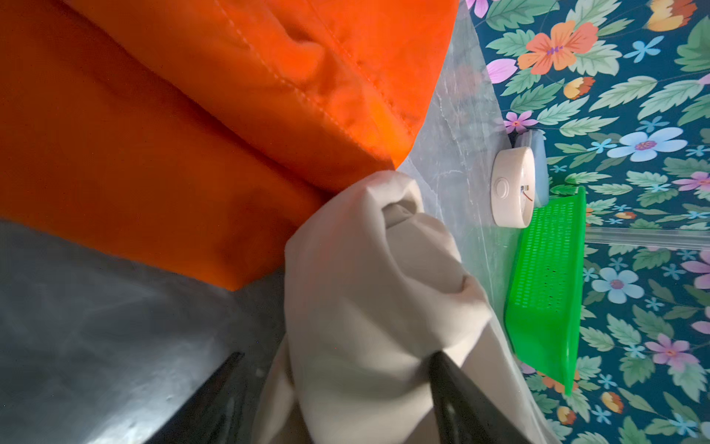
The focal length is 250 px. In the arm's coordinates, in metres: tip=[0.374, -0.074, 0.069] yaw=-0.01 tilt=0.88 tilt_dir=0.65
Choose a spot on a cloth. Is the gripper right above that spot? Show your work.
Cloth: pixel (190, 119)
Where the gripper would land: (270, 330)
Offset right in the picture: about -0.043 m
Offset up in the picture: about 0.088 m
Picture right, in the arm's axes = (cos(yaw), sin(yaw)) = (cos(-0.01), sin(-0.01)) = (1.000, -0.010)
Picture up, in the arm's axes = (-sin(yaw), cos(yaw)) = (0.010, 1.000)
Move = offset right * picture right + offset up * picture up = -0.043 * (1.000, -0.010) + 0.088 * (0.010, 1.000) = (-0.042, 0.088) m
New position = tip + move = (0.374, -0.074) + (-0.042, 0.088) = (0.332, 0.014) m
Length of the move = sqrt((-0.042)^2 + 0.088^2) = 0.098 m
Lined up (within 0.02 m)? 0.098 >= 0.02, so no
